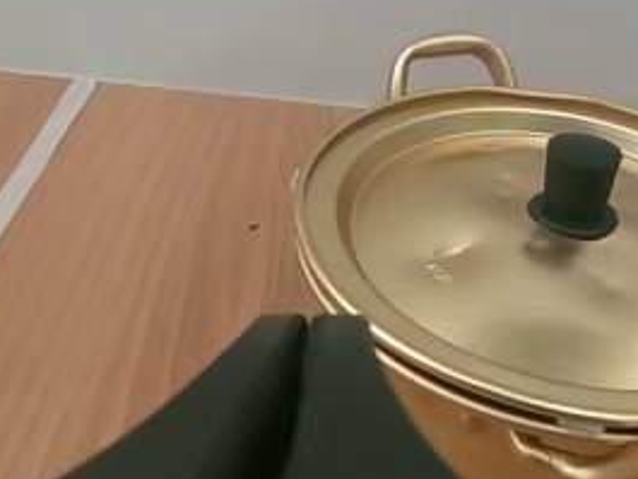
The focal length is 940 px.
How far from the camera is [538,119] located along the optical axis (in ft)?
1.129

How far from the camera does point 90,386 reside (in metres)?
0.327

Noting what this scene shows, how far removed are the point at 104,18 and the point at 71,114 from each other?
0.173 ft

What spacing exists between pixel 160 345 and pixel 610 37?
0.889ft

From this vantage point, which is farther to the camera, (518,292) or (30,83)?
(30,83)

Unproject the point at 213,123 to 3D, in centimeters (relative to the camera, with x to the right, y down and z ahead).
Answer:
(-5.2, -5.9, 47.2)

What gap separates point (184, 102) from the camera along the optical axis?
19.15 inches

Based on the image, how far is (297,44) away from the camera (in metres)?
0.476

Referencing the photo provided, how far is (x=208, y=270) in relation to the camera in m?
0.379

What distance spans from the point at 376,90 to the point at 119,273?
0.179m

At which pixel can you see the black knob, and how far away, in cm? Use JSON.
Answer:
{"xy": [576, 184], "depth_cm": 27.0}

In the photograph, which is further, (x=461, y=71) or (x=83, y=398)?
(x=461, y=71)

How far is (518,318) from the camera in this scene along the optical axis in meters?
0.253

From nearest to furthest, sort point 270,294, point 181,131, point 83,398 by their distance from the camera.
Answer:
point 83,398
point 270,294
point 181,131

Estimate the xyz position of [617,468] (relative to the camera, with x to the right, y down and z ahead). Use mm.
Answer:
(71, 54, 223)

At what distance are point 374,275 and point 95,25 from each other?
275mm

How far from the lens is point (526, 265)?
0.876 ft

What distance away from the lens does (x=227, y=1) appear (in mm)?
466
